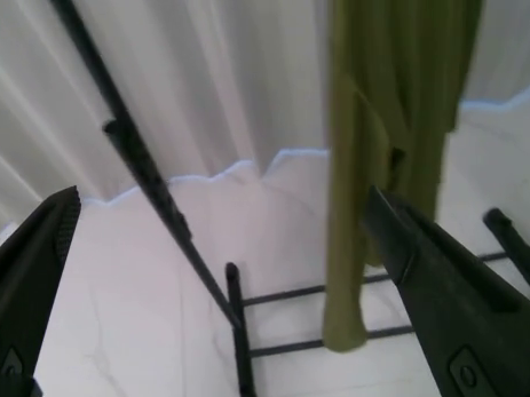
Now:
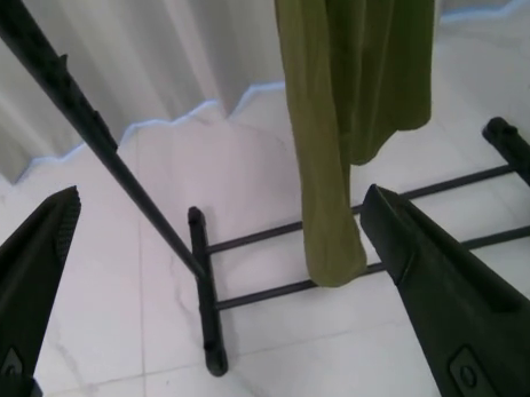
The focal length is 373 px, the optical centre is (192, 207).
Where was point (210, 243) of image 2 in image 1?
[244, 296]
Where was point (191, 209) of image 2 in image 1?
[228, 265]
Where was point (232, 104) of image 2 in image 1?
[266, 165]
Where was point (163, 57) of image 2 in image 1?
[208, 126]
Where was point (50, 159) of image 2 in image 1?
[98, 202]
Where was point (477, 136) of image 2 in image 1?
[479, 222]
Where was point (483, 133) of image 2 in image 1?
[483, 220]
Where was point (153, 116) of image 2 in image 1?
[193, 171]
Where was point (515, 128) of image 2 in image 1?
[510, 220]
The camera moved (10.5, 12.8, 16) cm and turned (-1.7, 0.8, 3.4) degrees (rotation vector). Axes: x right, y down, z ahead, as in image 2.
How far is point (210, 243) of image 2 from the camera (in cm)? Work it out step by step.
Match in image 1: (244, 296)
Lens distortion: small
Without the rotation = (244, 296) rotated by (1.7, -0.8, -3.4) degrees = (243, 281)
Shift in y = 281 - 243 = 38 px
Pixels from centre = 281 - 207 = 74 px
Depth = (focal length · move down - pixels from centre · move ahead) / shift = (373 · 12.8 - 74 · 16) / 38 = (4774.4 - 1184) / 38 = 3590.4 / 38 = 94.5 cm
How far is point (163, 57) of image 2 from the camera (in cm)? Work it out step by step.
Match in image 1: (208, 126)
Lens distortion: small
Without the rotation = (208, 126) rotated by (1.7, -0.8, -3.4) degrees = (198, 114)
Shift in y = 114 - 57 = 57 px
Pixels from centre = 114 - 207 = -93 px
Depth = (focal length · move down - pixels from centre · move ahead) / shift = (373 · 12.8 - (-93) · 16) / 57 = (4774.4 - (-1488)) / 57 = 6262.4 / 57 = 109.9 cm
